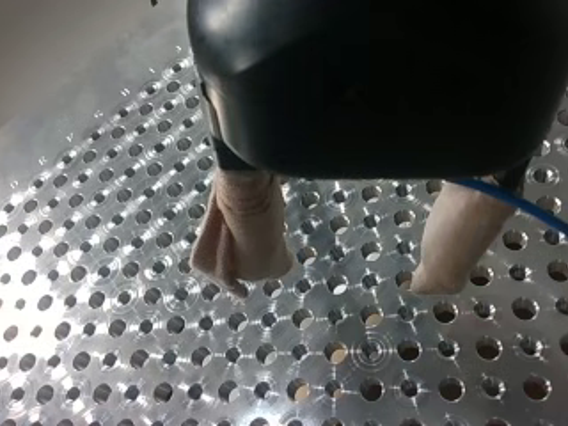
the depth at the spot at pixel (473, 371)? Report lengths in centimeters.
~18.4 cm

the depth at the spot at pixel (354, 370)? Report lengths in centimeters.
~19.9 cm

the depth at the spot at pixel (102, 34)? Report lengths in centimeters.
~37.9 cm

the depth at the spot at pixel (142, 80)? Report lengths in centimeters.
~32.5 cm

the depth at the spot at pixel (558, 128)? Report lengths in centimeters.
~22.2 cm

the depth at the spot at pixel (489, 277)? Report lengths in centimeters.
~19.9 cm

